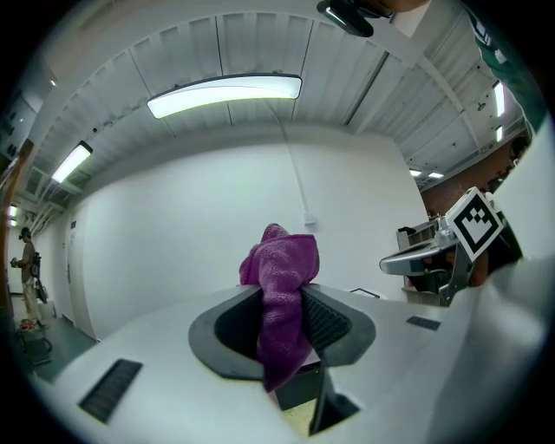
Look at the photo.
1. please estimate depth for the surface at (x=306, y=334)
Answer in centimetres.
8.7 centimetres
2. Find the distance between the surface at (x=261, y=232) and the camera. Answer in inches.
38.3 inches
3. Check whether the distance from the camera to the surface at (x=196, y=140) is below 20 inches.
no
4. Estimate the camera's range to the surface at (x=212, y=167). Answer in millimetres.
1078 millimetres
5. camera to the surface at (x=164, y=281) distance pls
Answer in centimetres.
78.7 centimetres
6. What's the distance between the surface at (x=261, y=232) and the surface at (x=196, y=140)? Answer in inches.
49.3 inches
